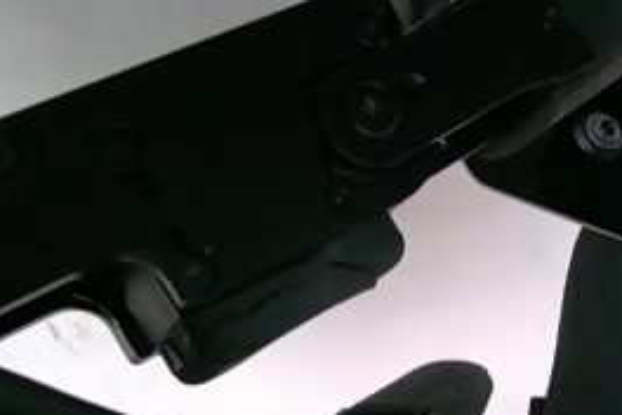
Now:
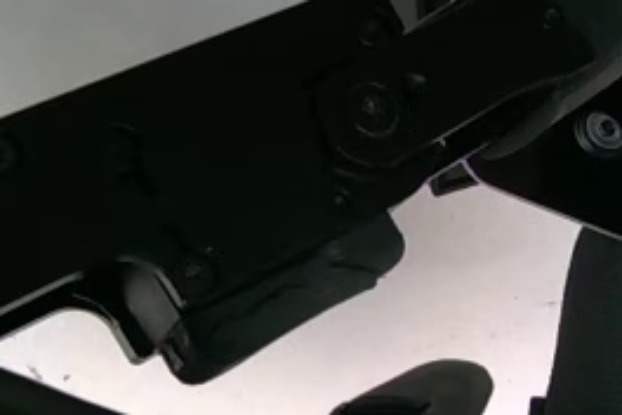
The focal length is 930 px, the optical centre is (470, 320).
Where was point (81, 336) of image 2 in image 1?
hidden
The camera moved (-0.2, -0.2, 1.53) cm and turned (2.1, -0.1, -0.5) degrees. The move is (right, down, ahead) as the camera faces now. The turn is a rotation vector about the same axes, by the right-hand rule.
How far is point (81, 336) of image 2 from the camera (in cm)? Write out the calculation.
Match in image 1: hidden, so can't triangulate
Estimated depth ≈ 25.3 cm
